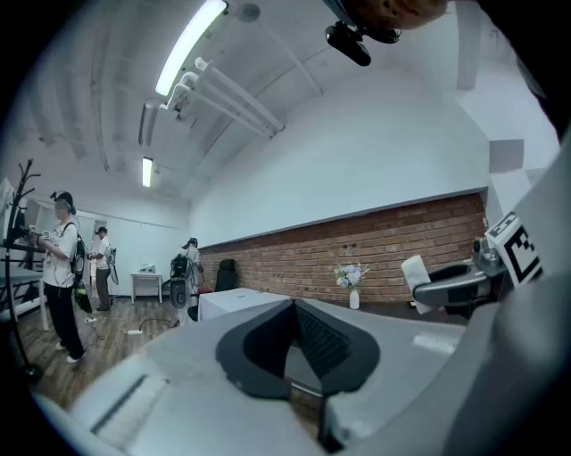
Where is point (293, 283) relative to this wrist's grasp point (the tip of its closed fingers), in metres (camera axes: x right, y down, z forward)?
(0.044, 0.474, 1.143)

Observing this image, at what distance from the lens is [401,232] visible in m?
0.769

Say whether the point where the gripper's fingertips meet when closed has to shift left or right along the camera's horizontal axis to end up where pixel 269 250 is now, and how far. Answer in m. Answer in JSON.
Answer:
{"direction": "left", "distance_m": 0.211}

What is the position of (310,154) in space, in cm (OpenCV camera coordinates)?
(21.3, -72.0, 117.9)

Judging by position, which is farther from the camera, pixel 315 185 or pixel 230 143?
pixel 230 143

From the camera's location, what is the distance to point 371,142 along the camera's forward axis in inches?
32.32

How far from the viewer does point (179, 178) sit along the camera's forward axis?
275.2 centimetres

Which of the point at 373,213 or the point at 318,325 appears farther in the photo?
the point at 373,213

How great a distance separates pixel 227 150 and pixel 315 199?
215.5 cm

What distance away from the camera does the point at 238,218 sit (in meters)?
1.782

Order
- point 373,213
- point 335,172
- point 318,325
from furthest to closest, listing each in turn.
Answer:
point 335,172, point 373,213, point 318,325

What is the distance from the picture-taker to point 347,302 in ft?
2.967

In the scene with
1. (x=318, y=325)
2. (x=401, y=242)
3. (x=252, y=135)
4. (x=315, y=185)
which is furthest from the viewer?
(x=252, y=135)

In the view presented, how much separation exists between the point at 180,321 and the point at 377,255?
2758 millimetres

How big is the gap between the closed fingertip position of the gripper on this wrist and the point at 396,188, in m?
0.975

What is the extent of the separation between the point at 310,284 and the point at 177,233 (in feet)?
13.601

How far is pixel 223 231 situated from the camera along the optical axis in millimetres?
2027

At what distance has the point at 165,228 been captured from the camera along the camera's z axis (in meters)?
3.083

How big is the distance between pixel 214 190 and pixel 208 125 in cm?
129.6

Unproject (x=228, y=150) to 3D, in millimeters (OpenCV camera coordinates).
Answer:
(-1110, -1490, 2211)

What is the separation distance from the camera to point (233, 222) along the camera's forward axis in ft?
6.134

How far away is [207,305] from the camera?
3.529ft

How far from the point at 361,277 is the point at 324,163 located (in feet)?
3.072

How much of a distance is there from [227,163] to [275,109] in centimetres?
144.5

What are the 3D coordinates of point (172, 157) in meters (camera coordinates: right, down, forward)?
(-1.976, -1.249, 1.725)

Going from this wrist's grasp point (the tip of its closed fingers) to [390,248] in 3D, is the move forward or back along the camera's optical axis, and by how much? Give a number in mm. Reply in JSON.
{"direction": "forward", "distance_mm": 695}

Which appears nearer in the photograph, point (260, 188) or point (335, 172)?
point (335, 172)
